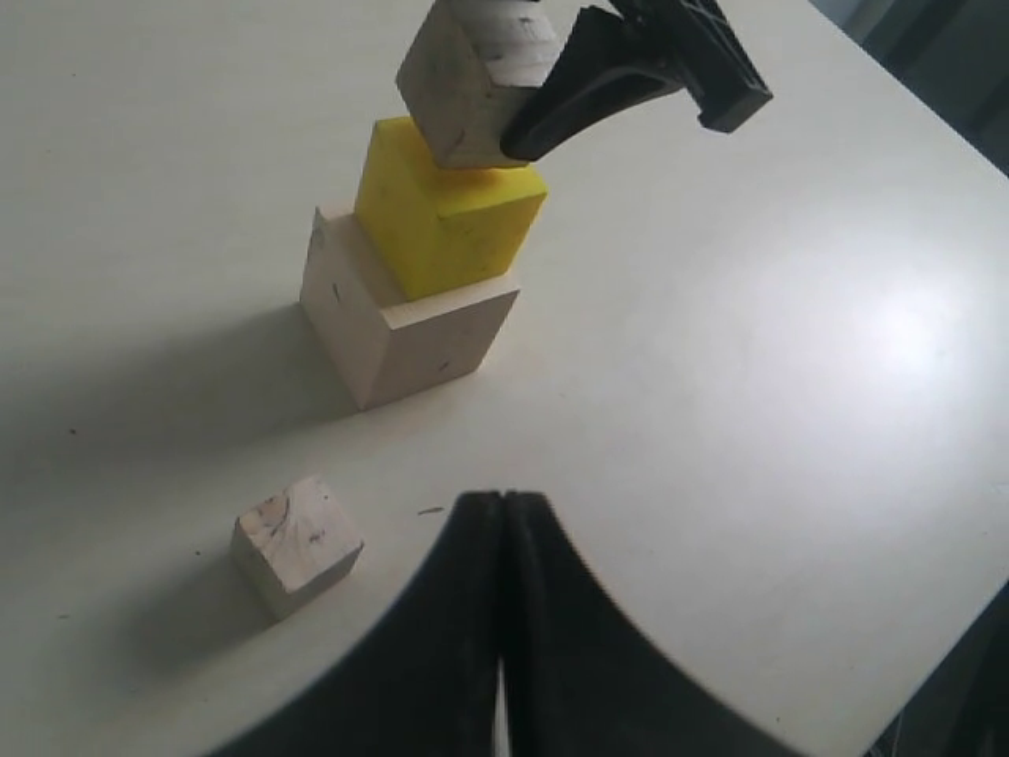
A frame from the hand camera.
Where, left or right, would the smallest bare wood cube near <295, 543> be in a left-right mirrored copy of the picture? Right
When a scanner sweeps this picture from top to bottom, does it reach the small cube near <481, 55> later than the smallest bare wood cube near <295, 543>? No
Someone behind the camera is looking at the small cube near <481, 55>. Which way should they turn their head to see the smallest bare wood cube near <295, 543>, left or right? Left
